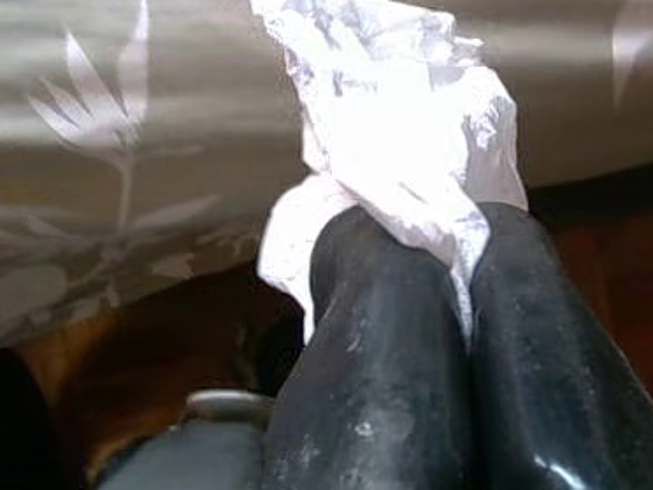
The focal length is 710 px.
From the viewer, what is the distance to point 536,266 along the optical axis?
6.9 centimetres

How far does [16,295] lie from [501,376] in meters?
0.393

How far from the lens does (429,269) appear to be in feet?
0.231

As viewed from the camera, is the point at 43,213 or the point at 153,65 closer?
the point at 153,65

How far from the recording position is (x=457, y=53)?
128mm

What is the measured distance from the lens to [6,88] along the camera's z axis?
0.266 metres

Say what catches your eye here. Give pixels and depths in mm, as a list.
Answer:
- crumpled white tissue (380,92): 112 mm

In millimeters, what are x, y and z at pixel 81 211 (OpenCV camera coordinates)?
(-96, -14, 296)

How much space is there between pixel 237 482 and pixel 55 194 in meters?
0.238

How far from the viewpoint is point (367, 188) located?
3.29 inches

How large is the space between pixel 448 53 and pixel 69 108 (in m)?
0.182

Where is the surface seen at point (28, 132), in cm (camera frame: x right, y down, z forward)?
(-10.8, -4.2, 27.1)

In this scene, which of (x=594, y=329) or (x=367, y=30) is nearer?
(x=594, y=329)

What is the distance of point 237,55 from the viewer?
26.1 cm

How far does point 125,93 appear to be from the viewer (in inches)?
10.46

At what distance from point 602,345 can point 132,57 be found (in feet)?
0.770

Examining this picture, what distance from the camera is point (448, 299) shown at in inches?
2.67

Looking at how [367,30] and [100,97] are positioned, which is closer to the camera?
[367,30]
